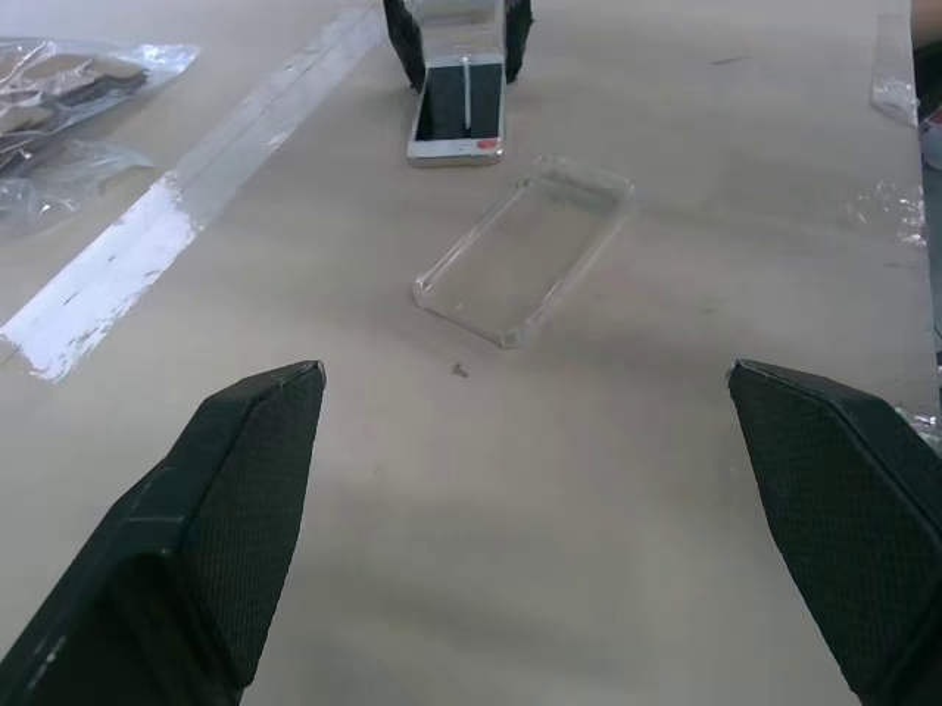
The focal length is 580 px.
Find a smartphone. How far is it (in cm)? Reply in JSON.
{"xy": [459, 118], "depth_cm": 32.0}
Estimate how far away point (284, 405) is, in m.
0.083
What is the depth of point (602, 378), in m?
0.213
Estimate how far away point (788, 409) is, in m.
0.082
